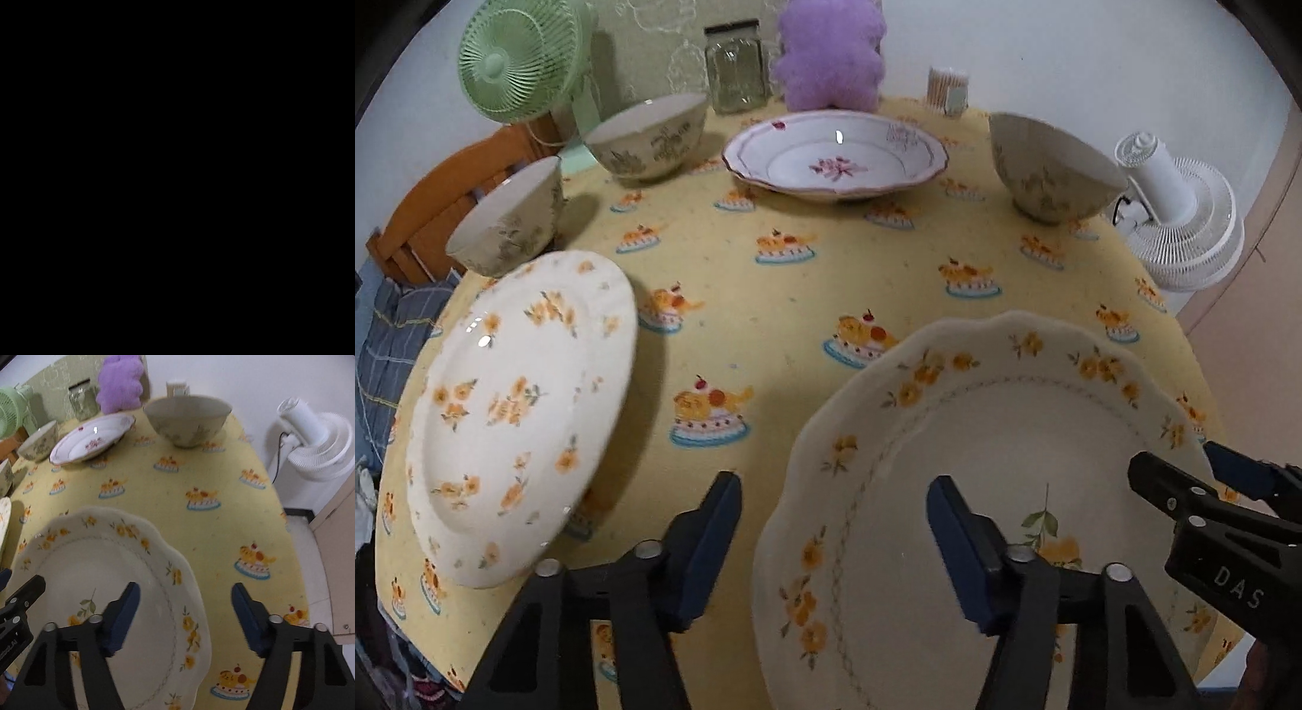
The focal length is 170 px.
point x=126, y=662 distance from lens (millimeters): 101
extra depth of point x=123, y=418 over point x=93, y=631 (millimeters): 209
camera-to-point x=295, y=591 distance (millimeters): 127
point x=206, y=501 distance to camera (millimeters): 184
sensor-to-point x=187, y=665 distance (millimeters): 86
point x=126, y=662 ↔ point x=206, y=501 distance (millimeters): 179
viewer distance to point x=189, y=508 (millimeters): 180
